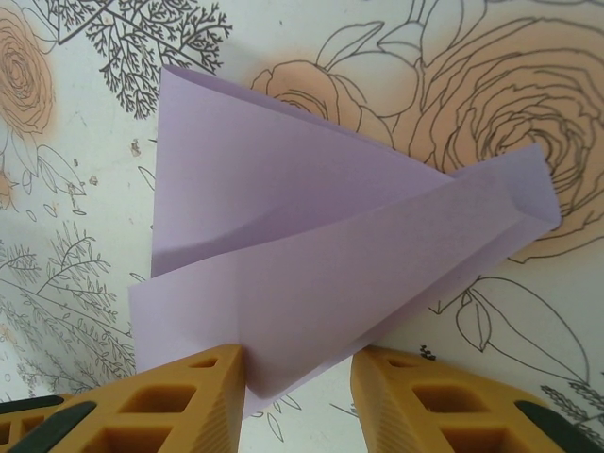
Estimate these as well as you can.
Q: With the folded wing seen at (312, 244) as zero, what's the depth of point (60, 195)? [cm]
A: 5.5
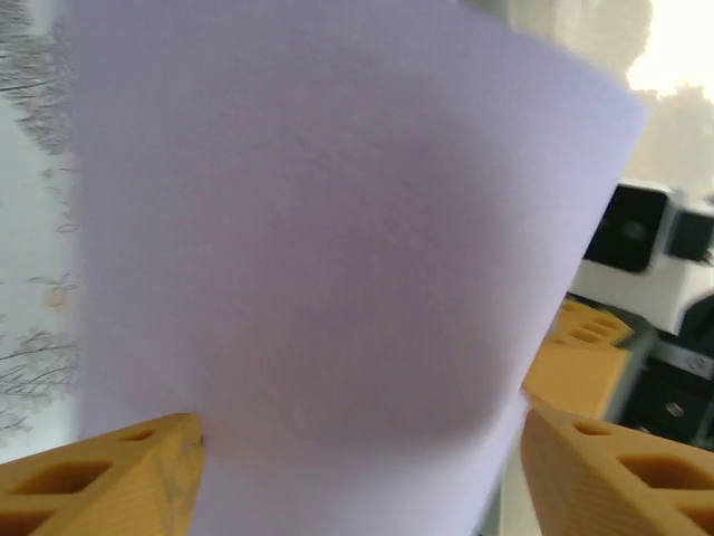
Q: With point (368, 149) as zero, what's the depth of point (605, 383)? [cm]
A: 6.3
